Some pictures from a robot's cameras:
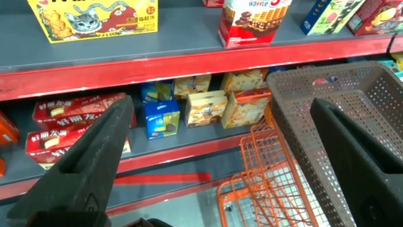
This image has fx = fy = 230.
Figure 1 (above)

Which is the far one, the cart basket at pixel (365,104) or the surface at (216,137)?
The surface at (216,137).
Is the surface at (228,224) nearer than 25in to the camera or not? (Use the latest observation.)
No.
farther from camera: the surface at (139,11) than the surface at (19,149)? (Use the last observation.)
No.
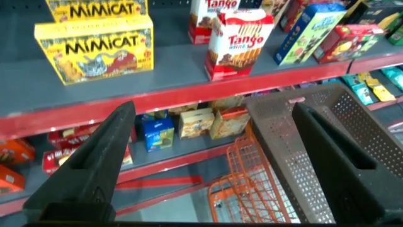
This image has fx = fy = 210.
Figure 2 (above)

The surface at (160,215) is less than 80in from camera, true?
Yes.
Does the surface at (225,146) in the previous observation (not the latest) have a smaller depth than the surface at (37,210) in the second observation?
No.
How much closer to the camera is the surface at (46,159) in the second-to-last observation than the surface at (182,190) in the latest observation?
20.2in.
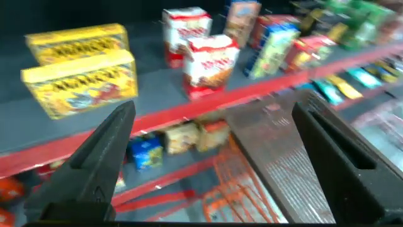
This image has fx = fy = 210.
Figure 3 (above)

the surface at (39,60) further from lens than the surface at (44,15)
No.
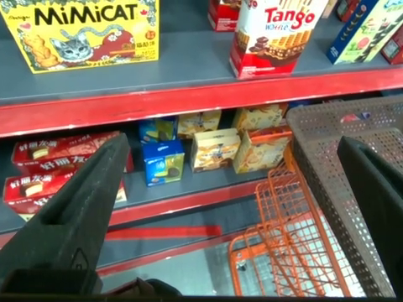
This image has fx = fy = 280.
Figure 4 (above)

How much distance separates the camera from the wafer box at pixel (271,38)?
14.8in.
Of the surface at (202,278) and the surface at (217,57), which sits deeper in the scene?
The surface at (202,278).
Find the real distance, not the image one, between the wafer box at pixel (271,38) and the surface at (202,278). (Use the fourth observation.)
40.6in.
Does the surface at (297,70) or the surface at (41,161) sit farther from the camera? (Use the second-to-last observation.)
The surface at (297,70).
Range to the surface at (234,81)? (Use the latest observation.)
16.9in.
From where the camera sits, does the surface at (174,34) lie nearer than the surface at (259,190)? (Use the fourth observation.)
Yes.
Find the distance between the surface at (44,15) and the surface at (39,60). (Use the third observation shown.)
6.4in.
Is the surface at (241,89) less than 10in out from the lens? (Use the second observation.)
No.
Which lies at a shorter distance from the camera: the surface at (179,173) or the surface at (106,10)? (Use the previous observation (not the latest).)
The surface at (106,10).
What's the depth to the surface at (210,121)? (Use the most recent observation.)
31.3in.
